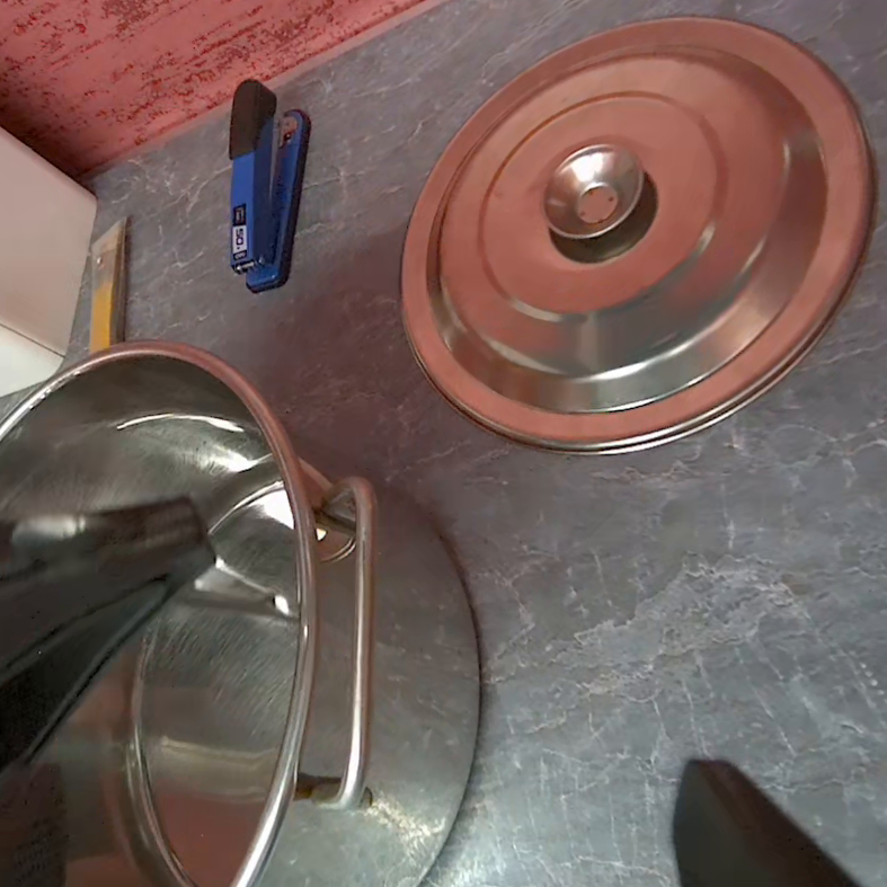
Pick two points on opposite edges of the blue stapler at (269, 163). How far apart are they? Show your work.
Actual size ≈ 15.0 cm
Opposite edges: (269, 90), (269, 289)
Size in pixels = 289 - 90 = 199 px
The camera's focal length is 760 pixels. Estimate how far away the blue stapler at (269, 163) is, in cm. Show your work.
Depth = focal length × actual size / size in pixels = 760 × 15.0 / 199 = 57.3 cm
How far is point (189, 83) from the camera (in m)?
0.728
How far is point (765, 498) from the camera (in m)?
0.349
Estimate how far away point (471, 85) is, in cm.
54.7
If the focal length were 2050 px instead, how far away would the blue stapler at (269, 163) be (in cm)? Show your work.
Depth = focal length × actual size / size in pixels = 2050 × 15.0 / 199 = 154.5 cm
